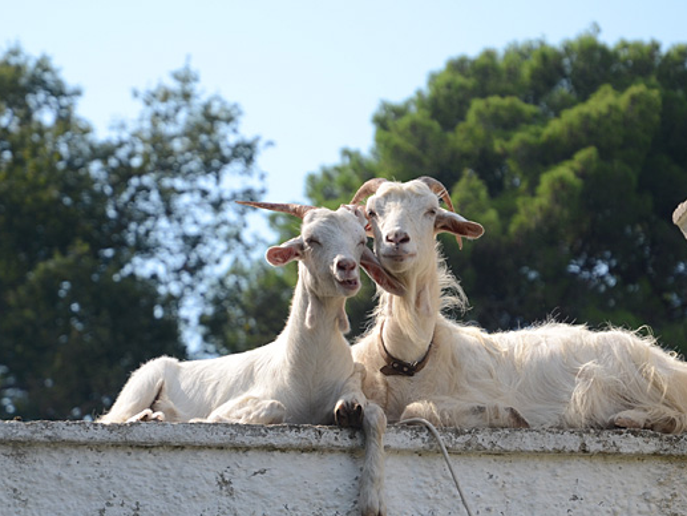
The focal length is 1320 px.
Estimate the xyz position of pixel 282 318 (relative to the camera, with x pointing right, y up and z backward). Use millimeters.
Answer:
(-937, -929, -20342)

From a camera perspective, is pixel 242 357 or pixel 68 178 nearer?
pixel 242 357

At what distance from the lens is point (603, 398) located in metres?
6.07

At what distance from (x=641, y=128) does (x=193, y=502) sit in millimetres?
15632

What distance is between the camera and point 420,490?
187 inches

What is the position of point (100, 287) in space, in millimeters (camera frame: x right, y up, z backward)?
(-3954, -488, -21695)

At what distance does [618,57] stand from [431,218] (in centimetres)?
1635

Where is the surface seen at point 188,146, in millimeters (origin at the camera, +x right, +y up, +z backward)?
(-2835, 2025, -24312)

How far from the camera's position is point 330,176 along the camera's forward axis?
816 inches

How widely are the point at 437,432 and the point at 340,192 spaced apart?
1522cm

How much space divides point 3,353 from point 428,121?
7573 millimetres

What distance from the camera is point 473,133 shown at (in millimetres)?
20121

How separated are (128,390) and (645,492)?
9.48ft

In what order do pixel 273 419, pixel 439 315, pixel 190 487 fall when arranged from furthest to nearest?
pixel 439 315 > pixel 273 419 > pixel 190 487

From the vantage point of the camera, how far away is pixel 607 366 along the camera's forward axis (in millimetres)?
6231

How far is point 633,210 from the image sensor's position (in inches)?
727

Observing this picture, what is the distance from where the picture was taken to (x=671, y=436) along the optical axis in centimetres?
494

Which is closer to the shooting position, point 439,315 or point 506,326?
point 439,315

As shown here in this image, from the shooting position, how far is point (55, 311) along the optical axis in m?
21.2

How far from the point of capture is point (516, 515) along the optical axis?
480cm

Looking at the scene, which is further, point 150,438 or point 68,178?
point 68,178

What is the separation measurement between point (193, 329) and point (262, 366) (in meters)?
16.2

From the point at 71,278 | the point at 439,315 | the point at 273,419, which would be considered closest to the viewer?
the point at 273,419
